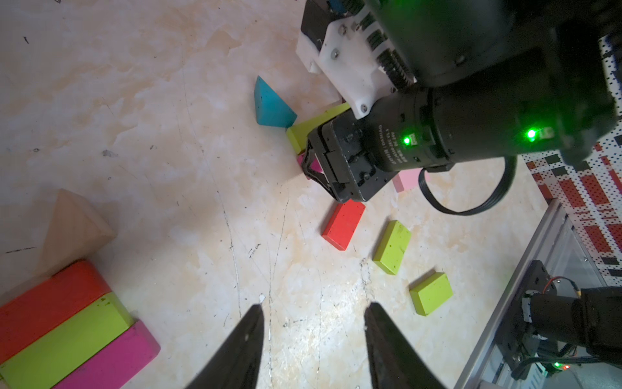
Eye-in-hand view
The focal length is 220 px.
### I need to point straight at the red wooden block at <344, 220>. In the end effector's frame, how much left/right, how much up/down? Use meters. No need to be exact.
It's 0.04 m to the right and 0.06 m down.

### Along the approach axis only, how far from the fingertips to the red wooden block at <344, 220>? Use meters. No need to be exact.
Around 0.15 m to go.

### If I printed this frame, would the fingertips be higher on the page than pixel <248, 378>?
Yes.

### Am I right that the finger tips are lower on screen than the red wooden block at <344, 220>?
Yes.

